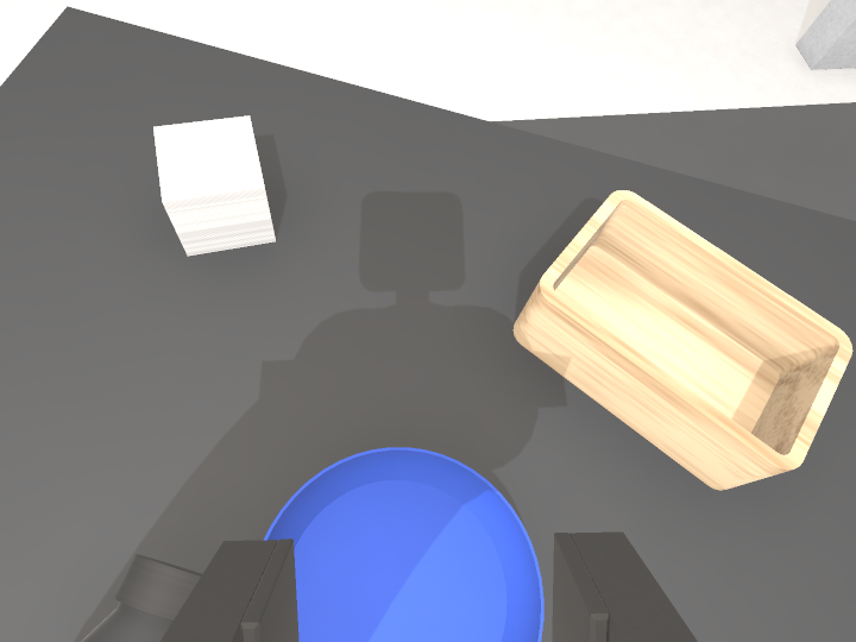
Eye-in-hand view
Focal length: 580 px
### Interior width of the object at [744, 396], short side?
About 6 cm

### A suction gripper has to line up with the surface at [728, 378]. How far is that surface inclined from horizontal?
About 0°

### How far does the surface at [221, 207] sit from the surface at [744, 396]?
About 25 cm

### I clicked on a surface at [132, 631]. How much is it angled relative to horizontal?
About 26°

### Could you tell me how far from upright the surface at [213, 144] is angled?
About 90°

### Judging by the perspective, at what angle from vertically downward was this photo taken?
About 27°

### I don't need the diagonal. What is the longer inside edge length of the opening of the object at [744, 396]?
About 11 cm

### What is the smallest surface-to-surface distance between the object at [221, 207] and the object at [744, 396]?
About 12 cm

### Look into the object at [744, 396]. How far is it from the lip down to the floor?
About 4 cm

